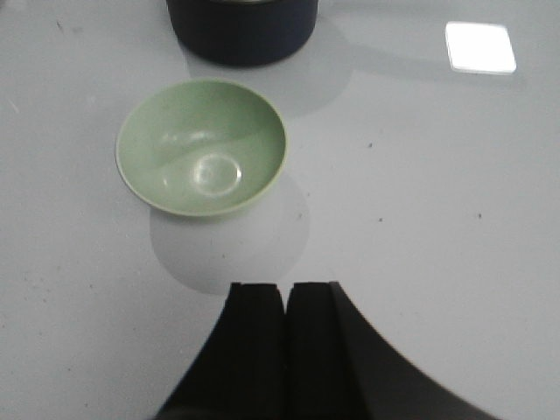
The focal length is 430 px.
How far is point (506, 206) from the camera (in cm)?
38.9
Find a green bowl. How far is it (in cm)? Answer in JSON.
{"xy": [201, 146], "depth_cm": 41.0}
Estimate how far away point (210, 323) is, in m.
0.33
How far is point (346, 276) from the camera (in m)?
0.35
